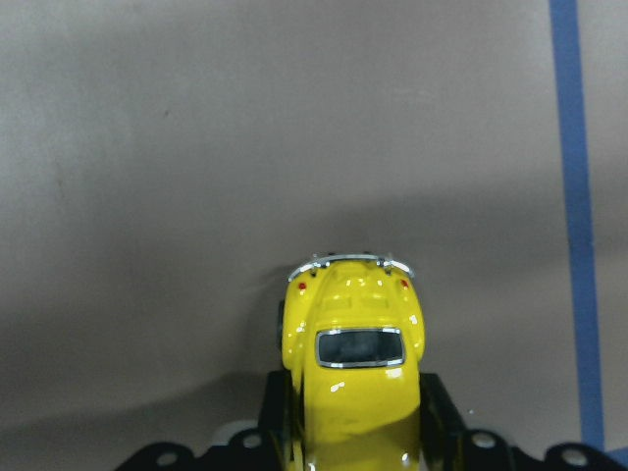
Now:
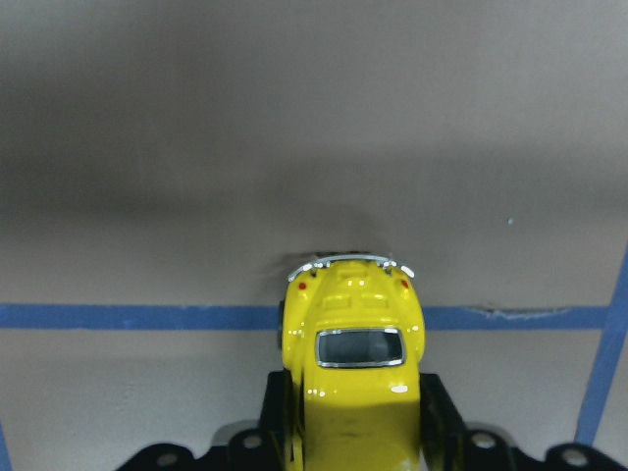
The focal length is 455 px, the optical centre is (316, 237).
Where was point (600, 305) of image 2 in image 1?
hidden
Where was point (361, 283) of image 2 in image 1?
moved
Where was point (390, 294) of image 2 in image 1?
moved
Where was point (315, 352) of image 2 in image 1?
moved
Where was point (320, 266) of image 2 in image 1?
moved
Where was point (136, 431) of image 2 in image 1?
out of view
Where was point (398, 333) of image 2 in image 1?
moved
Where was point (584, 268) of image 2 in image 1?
[553, 424]
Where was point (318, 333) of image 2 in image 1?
moved
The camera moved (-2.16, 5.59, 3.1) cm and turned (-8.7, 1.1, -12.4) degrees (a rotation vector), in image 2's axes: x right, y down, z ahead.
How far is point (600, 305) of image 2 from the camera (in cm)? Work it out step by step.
Match in image 1: hidden, so can't triangulate
Depth ≈ 17.7 cm
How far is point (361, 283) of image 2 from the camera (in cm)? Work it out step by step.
Match in image 1: it moved, so can't triangulate
Depth ≈ 14.4 cm
